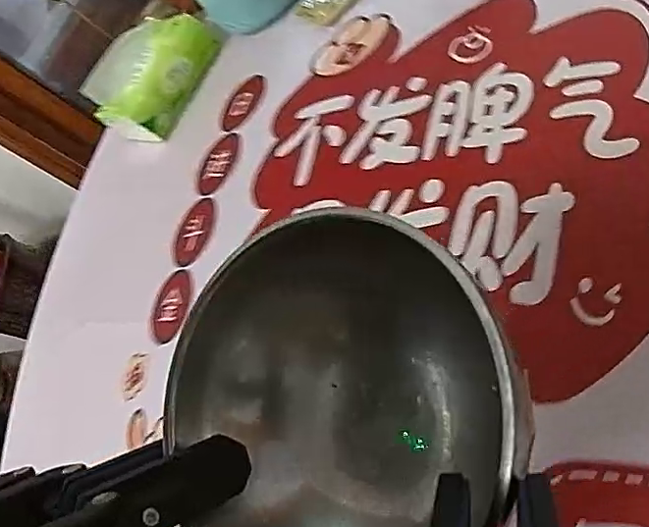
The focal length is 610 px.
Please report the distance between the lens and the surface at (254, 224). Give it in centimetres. The surface at (254, 224) sits about 47.6 centimetres away.
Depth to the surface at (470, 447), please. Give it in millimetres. Depth: 137 millimetres.
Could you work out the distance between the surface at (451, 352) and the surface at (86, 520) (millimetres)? approx 100 millimetres
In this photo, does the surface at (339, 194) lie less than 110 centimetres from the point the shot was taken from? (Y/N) Y
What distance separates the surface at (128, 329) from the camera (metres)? The depth is 0.539 metres.
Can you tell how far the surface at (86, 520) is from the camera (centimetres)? Somewhere near 12.9 centimetres.
